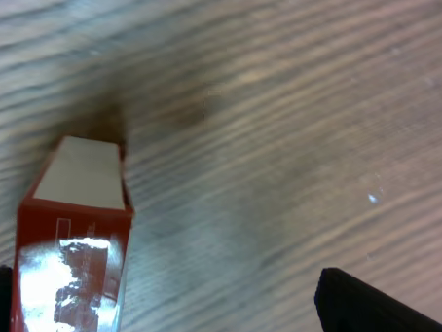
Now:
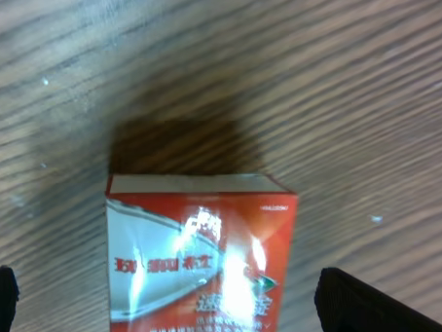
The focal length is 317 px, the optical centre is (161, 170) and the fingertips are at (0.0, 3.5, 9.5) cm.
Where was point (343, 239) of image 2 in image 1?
[343, 217]
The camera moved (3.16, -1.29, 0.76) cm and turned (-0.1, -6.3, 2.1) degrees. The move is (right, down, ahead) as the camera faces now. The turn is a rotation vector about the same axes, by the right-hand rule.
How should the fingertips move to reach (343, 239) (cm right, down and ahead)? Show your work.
Same point in image 1: (343, 217)
Lens distortion: small
With the camera's turn undone = (343, 217) rotated by (0.1, 6.3, -2.1) degrees = (394, 212)
Shift in x = 394 − 343 = 51 px
Pixels from centre = 394 − 161 = 233 px
Depth = (focal length × move right − pixels from centre × move ahead) ÷ shift = (317 × 3.16 − 233 × 0.76) ÷ 51 = (1001.72 − 177.08) ÷ 51 = 824.64 ÷ 51 = 16.2 cm
Right of the camera = (x − centre x) × depth ÷ focal length = (343 − 161) × 16.2 ÷ 317 = 9.3 cm
Down from the camera = (y − centre y) × depth ÷ focal length = (239 − 170) × 16.2 ÷ 317 = 3.5 cm
From the fingertips = (right, down, depth) − fingertips = (9.3, 3.5, 16.2) − (0.0, 3.5, 9.5) = (9.3, 0.0, 6.7) cm
Between the fingers? no
